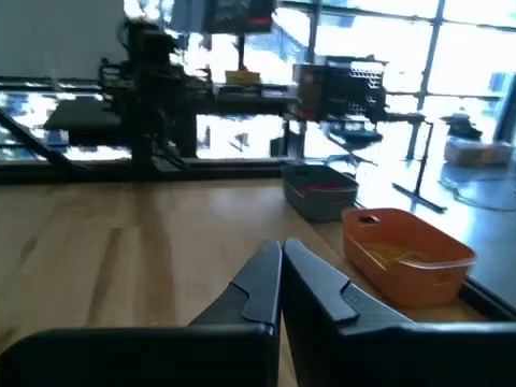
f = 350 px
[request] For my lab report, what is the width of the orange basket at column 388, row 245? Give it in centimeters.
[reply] I'd estimate 15.2 centimeters.
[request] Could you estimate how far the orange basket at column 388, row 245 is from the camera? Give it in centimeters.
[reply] That's 49.2 centimeters.
